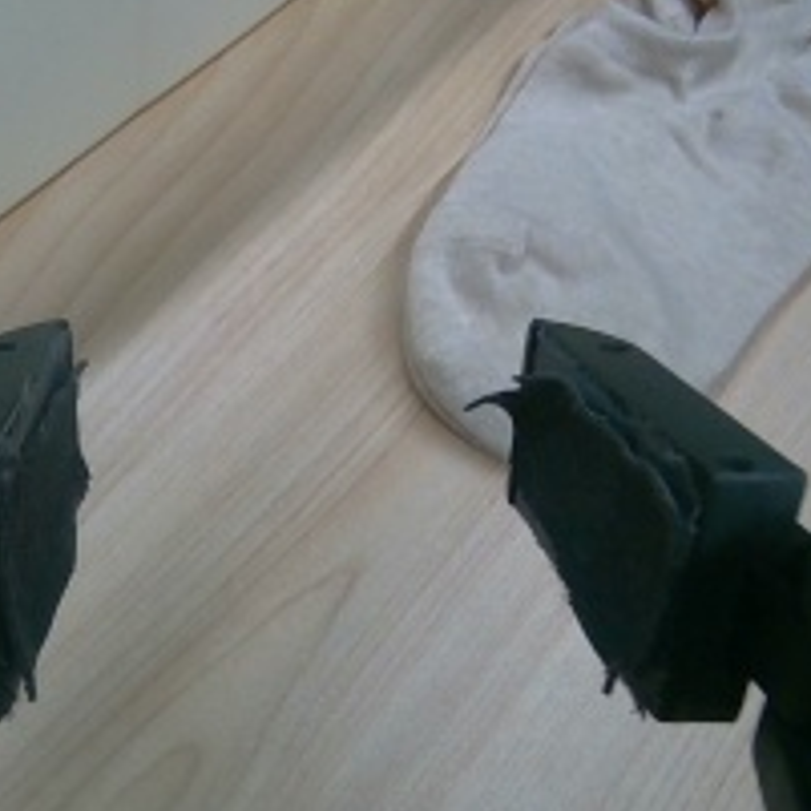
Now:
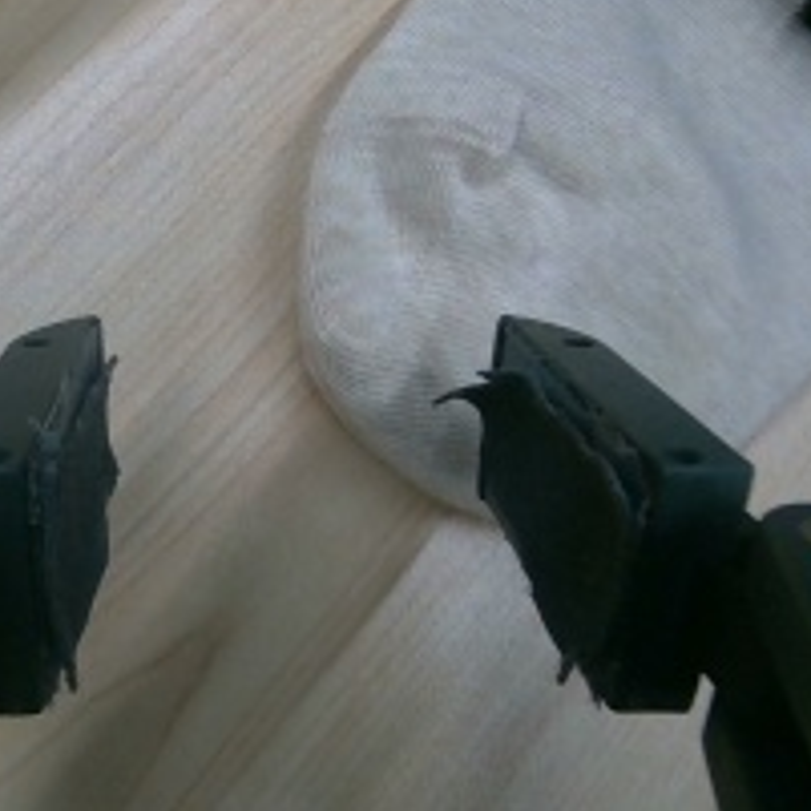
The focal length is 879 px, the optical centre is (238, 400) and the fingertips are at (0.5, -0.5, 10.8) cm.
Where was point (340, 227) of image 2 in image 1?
[430, 299]
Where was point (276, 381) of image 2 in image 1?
[394, 408]
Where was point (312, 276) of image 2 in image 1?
[416, 326]
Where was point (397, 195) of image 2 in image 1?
[460, 281]
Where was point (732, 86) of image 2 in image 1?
[652, 213]
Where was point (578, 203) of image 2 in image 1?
[566, 282]
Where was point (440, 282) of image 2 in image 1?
[489, 329]
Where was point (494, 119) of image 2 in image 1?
[512, 235]
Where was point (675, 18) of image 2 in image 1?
[614, 176]
